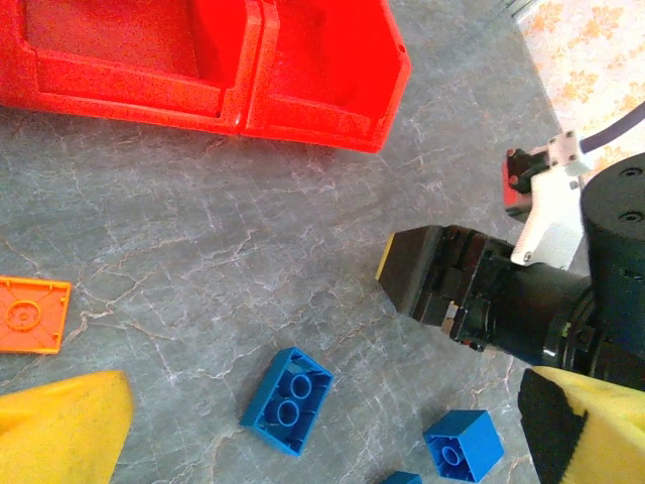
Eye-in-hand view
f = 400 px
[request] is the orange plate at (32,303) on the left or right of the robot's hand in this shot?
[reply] left
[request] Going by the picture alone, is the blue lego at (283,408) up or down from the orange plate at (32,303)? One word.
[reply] down
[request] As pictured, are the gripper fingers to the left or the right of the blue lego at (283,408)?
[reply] right
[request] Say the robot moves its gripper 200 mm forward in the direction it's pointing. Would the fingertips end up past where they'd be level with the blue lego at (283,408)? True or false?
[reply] true
